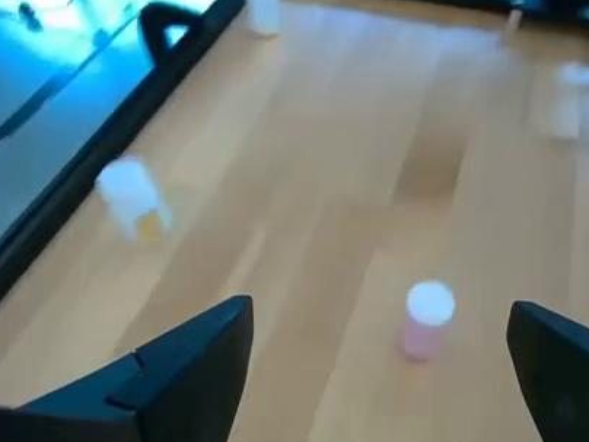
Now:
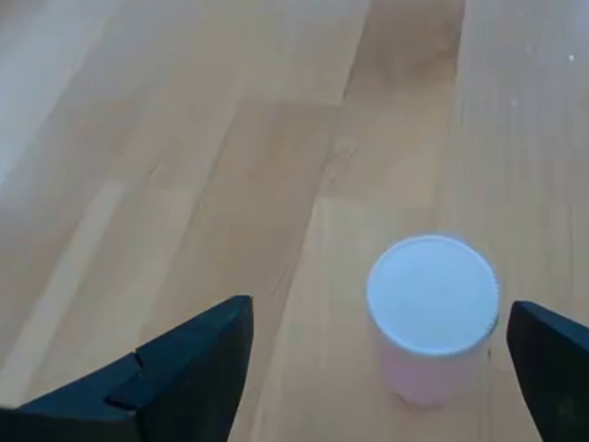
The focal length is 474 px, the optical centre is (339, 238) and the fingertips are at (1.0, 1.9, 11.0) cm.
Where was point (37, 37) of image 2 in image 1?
[213, 124]
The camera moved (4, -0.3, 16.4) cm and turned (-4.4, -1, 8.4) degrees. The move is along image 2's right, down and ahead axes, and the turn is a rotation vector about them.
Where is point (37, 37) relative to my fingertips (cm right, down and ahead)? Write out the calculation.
In image 1: (213, 124)
Lens distortion: small
Without the rotation = (213, 124) rotated by (4.4, 1, -8.4) degrees = (201, 105)
Parallax in x = 201 - 37 = 164 px
Pixels from centre = 201 - 339 = -138 px
Depth = (focal length * move right - pixels from centre * move ahead) / parallax = (474 * 4 - (-138) * 16.4) / 164 = (1896 - (-2263.2)) / 164 = 4159.2 / 164 = 25.4 cm
Right of the camera ≈ -16.4 cm
Down from the camera ≈ -11.0 cm
Offset = (right, down, depth) - fingertips = (-16.4, -11.0, 25.4) - (1.0, 1.9, 11.0) = (-17.4, -12.9, 14.4) cm
If I closed now, would that point be between the fingertips? no
